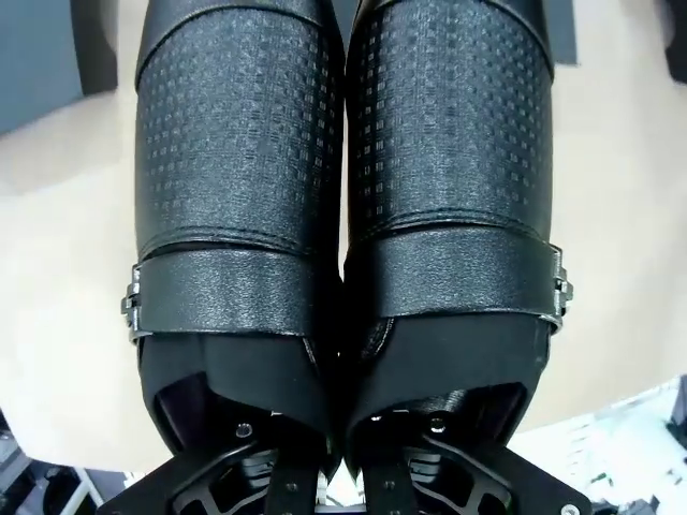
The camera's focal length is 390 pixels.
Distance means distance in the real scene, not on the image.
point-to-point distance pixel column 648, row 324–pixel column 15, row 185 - 736 mm
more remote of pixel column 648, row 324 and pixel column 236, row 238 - pixel column 648, row 324
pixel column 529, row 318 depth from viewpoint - 91 mm
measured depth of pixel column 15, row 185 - 301 mm
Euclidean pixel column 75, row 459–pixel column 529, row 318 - 541 mm
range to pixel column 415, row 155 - 94 mm
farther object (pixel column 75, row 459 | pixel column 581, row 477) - pixel column 581, row 477
